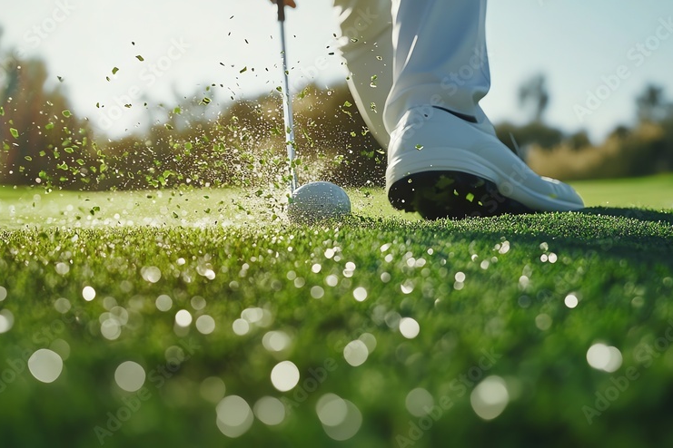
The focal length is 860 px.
<question>Which has more distance from the camera: the point at (476, 73) or the point at (164, 365)?</question>
<answer>The point at (476, 73)</answer>
<question>Determine whether the point at (190, 358) or the golf ball is closer to the camera.</question>
<answer>The point at (190, 358)</answer>
<question>Ranking the point at (434, 141) and the golf club shaft by distance from the camera, which comes out farther?</question>
<answer>The golf club shaft</answer>
<question>Distance of the golf club shaft at (287, 99) relative to the point at (164, 365)? A rough figure will do.</question>
<answer>459 millimeters</answer>
